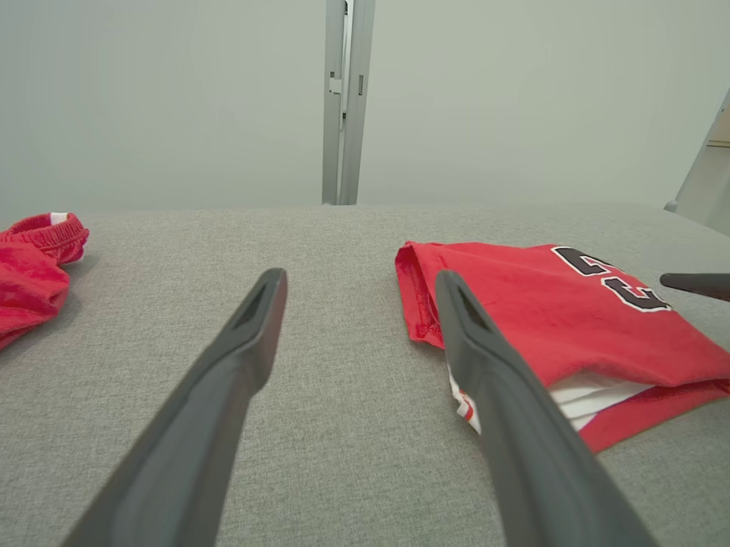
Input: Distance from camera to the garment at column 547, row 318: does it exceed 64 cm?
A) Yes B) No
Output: B
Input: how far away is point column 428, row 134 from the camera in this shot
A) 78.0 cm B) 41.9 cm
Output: A
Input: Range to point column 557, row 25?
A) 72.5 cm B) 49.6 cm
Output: A
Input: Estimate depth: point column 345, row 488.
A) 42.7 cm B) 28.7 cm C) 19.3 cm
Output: C
